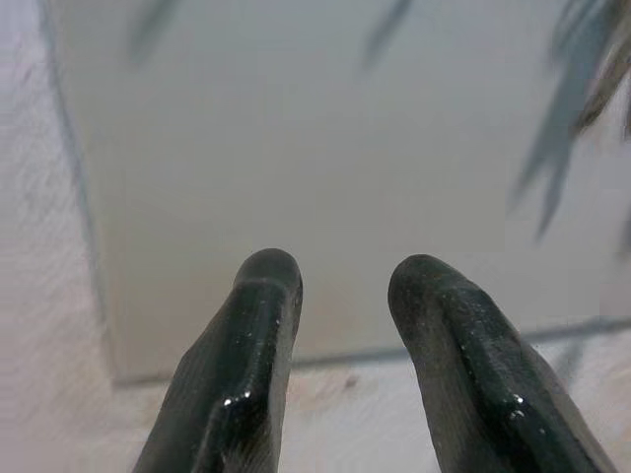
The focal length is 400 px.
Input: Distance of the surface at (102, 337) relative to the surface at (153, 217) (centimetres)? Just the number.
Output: 4.6
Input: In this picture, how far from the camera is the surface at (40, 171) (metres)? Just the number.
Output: 0.105
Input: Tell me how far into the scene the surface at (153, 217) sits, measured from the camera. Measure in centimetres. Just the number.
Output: 11.4
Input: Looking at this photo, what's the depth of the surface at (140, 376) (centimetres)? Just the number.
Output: 13.7
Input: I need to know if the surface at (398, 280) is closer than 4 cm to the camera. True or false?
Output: False.
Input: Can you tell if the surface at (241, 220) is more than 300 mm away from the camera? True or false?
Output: False.
